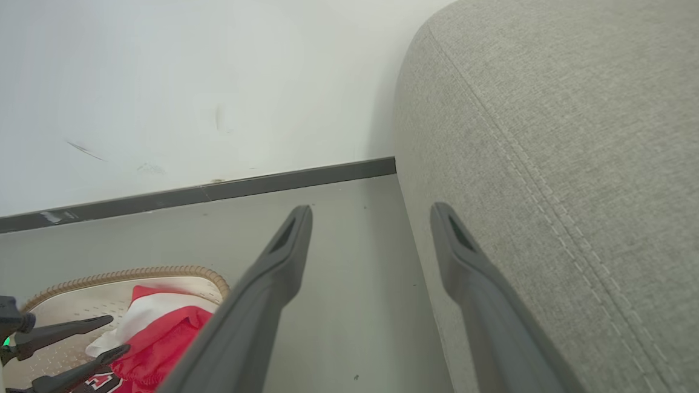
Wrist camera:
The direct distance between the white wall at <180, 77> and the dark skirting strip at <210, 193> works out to 25.2 cm.
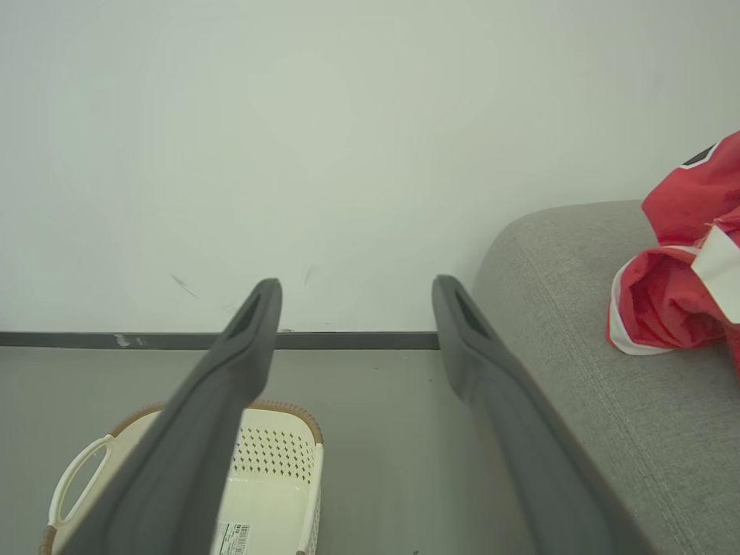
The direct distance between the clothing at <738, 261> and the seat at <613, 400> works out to 11.9 cm.
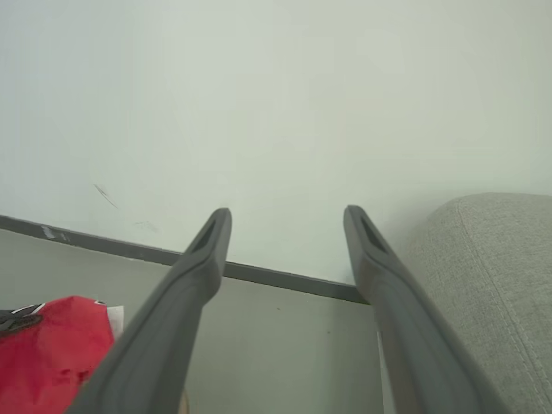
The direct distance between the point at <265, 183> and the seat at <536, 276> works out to 34.1 cm.
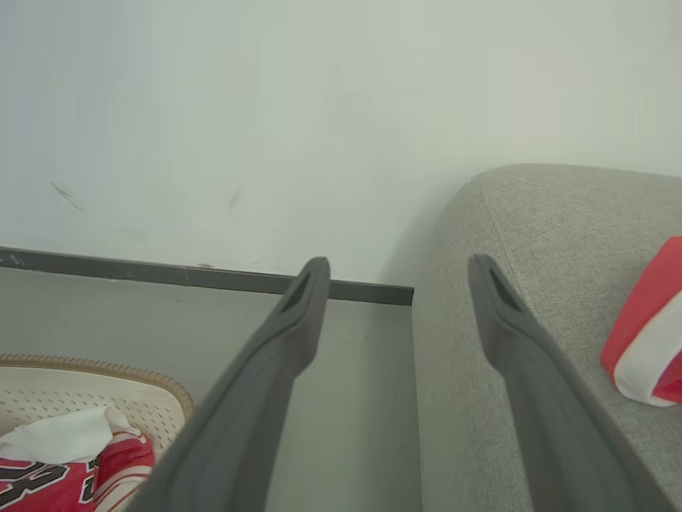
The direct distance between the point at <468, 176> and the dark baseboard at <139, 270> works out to 57.1 cm.
